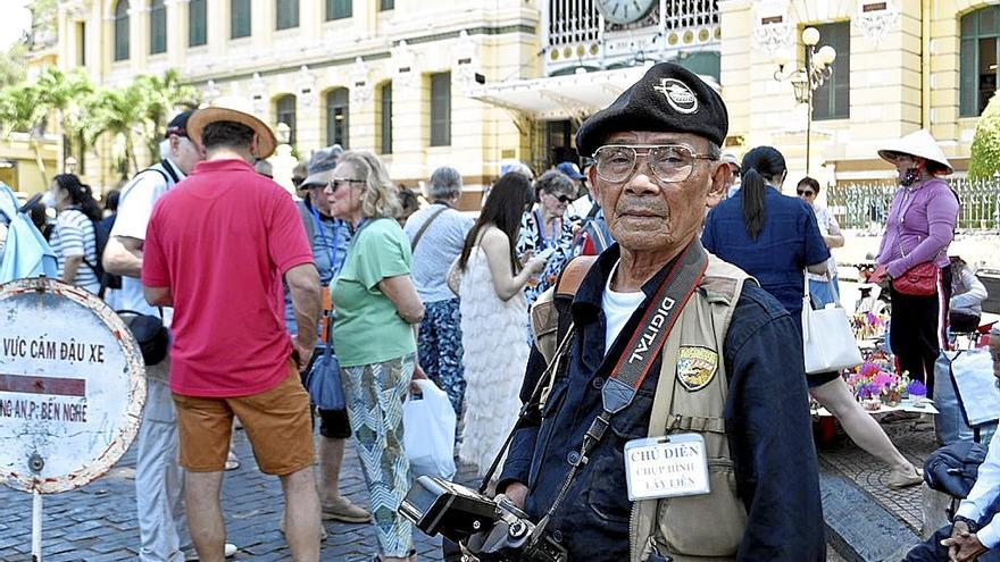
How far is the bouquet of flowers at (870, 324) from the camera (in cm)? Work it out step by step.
Edges: (852, 325), (888, 325)
Real size ≈ 31.9 cm
Size in pixels = 888 - 852 = 36 px
Focal length ≈ 1050 px
Distance = focal length * real size / size in pixels = 1050 * 31.9 / 36 = 930.4 cm
